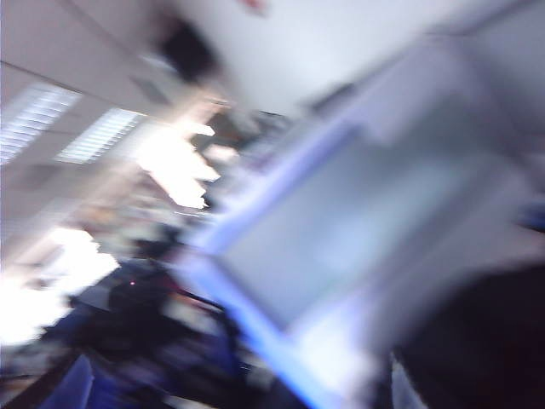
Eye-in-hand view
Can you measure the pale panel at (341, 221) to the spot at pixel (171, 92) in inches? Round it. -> about 148 inches
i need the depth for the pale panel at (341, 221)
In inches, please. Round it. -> about 30 inches
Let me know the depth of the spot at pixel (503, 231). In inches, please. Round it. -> about 30 inches
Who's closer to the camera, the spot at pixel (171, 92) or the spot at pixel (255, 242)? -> the spot at pixel (255, 242)
